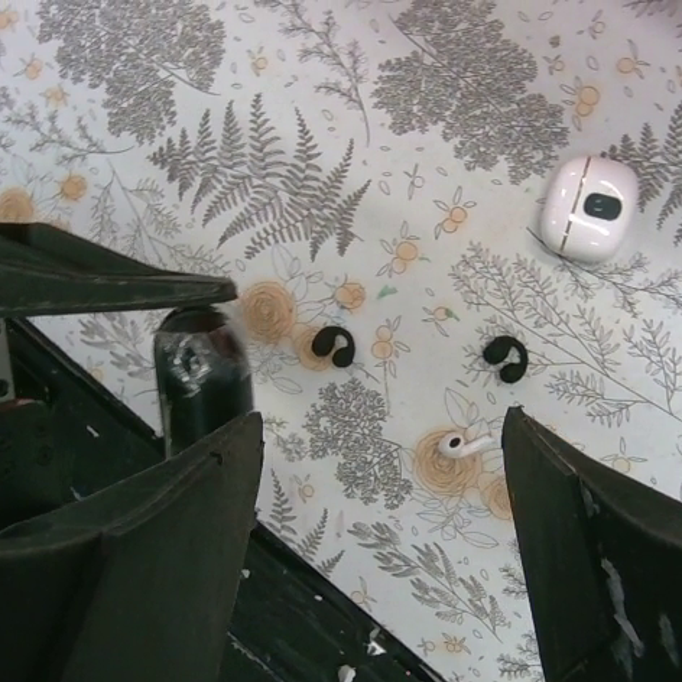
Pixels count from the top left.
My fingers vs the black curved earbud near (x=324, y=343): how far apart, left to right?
Left: 3.8cm
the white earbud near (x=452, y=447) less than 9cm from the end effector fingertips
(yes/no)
No
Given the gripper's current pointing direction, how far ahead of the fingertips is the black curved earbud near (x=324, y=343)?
Roughly 14.5cm
